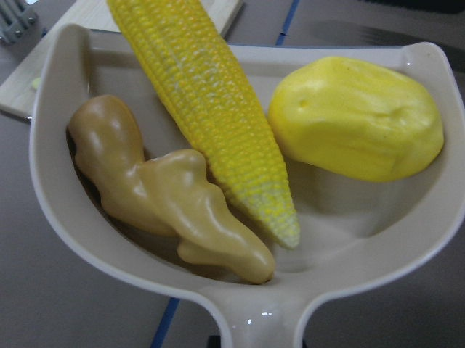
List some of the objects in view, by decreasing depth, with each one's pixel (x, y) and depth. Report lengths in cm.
1. wooden cutting board: [17, 96]; 45.5 cm
2. yellow corn cob: [193, 72]; 17.5 cm
3. yellow potato: [353, 118]; 16.1 cm
4. brown ginger root: [170, 194]; 15.8 cm

